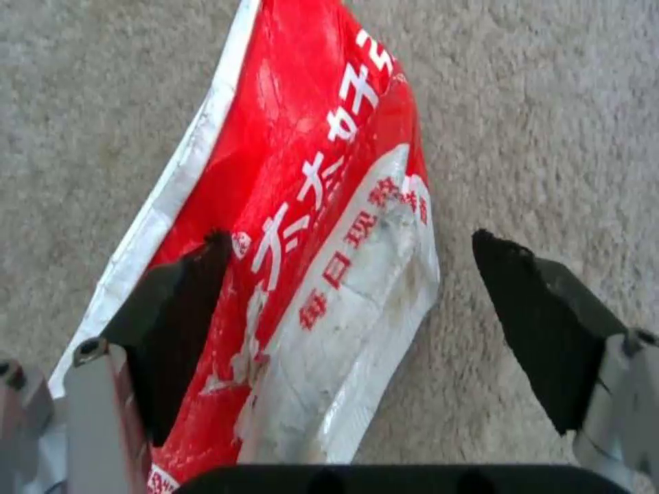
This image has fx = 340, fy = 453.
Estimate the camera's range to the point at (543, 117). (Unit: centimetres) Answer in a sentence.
The depth is 13.7 centimetres.

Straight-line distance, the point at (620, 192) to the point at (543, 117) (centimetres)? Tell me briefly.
About 4.1 centimetres, straight-line.

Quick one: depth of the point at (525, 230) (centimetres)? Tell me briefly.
About 13.3 centimetres from the camera.

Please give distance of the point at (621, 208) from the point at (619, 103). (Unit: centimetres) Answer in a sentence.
It comes to 3.3 centimetres.

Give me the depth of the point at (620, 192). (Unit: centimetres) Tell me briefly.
Depth: 13.9 centimetres.

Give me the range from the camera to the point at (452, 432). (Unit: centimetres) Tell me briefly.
Approximately 12.3 centimetres.

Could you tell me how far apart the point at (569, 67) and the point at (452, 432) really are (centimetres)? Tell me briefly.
Somewhere around 12.2 centimetres.

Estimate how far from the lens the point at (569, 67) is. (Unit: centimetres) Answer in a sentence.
I'd say 13.8 centimetres.

